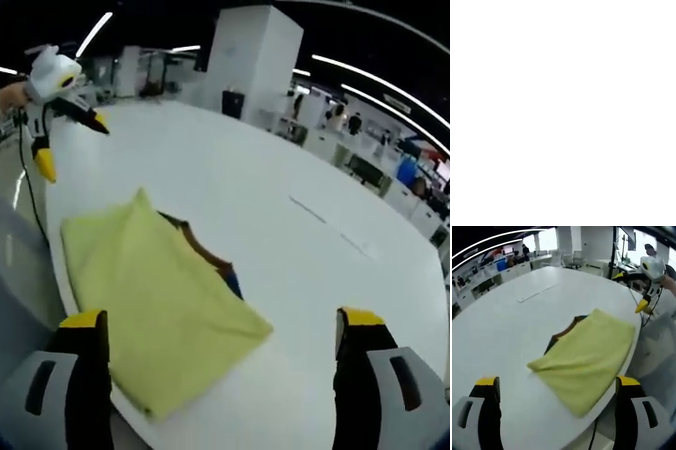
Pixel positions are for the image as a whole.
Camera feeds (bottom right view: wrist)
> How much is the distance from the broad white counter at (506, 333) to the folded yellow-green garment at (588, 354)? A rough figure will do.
31 cm
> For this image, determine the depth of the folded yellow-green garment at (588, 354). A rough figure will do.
29 cm
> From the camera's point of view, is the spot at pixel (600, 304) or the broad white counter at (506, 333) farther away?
the spot at pixel (600, 304)
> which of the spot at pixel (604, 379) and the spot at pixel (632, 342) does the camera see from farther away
the spot at pixel (632, 342)
